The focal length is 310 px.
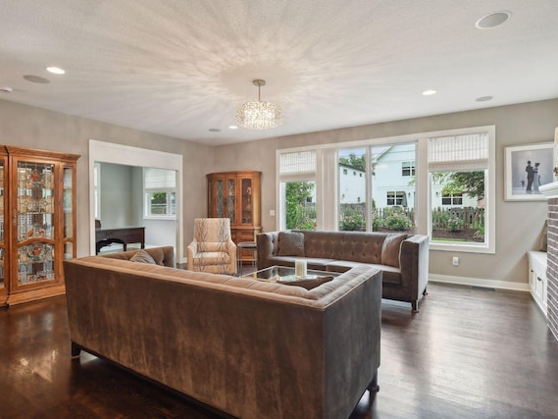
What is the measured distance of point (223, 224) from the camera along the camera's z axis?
5541 mm

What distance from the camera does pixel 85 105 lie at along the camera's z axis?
435cm

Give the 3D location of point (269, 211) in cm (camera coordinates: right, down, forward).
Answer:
(-21, 4, 653)

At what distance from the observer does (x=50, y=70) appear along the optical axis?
3191 millimetres

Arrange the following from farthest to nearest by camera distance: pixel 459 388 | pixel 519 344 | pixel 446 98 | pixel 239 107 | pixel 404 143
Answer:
pixel 404 143 → pixel 446 98 → pixel 239 107 → pixel 519 344 → pixel 459 388

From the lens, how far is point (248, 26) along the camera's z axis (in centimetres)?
243

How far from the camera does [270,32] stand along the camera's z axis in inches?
99.5

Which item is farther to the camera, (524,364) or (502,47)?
(502,47)

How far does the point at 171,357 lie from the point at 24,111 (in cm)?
444

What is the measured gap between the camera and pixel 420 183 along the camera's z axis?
5.04 meters

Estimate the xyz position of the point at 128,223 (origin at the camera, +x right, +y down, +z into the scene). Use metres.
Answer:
(-4.31, 0.39, 8.87)

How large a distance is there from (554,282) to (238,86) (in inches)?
152

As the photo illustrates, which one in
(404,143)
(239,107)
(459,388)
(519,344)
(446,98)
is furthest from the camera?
(404,143)

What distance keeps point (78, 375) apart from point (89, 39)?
267 cm

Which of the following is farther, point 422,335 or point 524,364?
point 422,335

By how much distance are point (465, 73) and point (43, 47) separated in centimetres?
415

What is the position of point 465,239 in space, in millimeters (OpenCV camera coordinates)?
(2910, 475, 4824)

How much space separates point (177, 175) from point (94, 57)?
12.1 feet

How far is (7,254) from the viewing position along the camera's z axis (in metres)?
3.88

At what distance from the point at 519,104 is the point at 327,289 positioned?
4.69 meters

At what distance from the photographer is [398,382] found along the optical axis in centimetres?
215

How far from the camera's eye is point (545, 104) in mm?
4252

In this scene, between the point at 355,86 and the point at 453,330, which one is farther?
the point at 355,86
